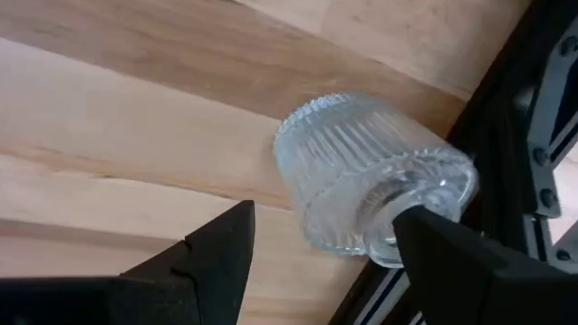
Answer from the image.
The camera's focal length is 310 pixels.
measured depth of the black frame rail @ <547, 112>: 0.152 meters.
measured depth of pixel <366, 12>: 0.141 meters.
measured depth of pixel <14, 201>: 0.152 meters.
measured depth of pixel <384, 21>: 0.145 meters.
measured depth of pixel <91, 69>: 0.130 meters.
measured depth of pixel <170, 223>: 0.178 meters.
